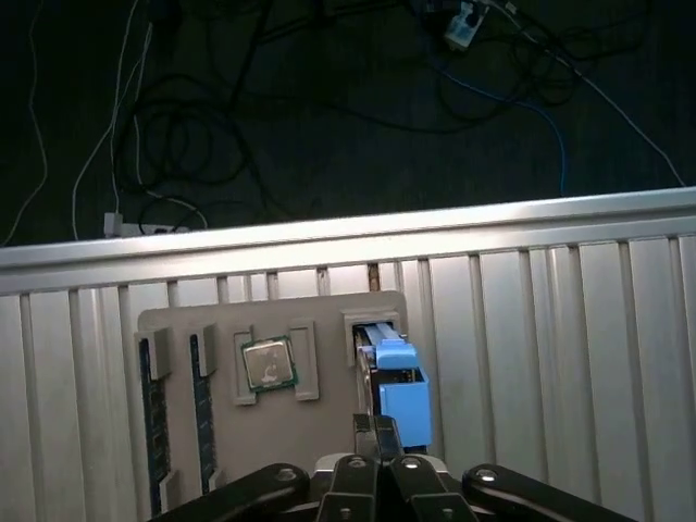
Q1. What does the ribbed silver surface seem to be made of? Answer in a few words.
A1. Metal, probably aluminium

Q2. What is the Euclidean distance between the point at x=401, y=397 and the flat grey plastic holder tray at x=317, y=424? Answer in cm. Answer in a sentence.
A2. The straight-line distance between the point at x=401, y=397 and the flat grey plastic holder tray at x=317, y=424 is 17.2 cm.

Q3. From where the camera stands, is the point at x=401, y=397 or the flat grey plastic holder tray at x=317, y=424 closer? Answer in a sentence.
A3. Of the point at x=401, y=397 and the flat grey plastic holder tray at x=317, y=424, the lower depth value goes to the point at x=401, y=397.

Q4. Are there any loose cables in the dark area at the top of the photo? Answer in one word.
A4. Yes

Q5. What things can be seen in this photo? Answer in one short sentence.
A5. A grey holder with a square chip, two dark upright sticks and a light blue part sits on a ribbed silver surface, with a black gripper in front and cables behind.

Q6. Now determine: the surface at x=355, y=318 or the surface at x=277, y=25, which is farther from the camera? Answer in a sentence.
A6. Of the surface at x=355, y=318 and the surface at x=277, y=25, the one farther from the camera is the surface at x=277, y=25.

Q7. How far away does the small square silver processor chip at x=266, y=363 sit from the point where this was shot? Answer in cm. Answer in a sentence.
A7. Measured from the camera, the small square silver processor chip at x=266, y=363 is 31.8 cm away.

